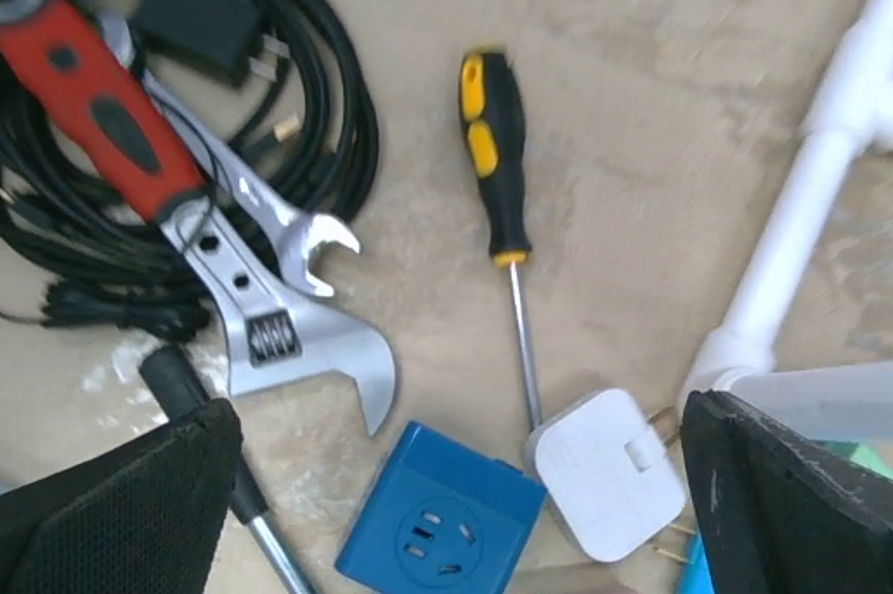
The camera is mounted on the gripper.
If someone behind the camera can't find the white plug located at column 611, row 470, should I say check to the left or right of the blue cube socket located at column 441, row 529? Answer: right
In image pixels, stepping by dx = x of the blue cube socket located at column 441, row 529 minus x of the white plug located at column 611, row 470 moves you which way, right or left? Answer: left
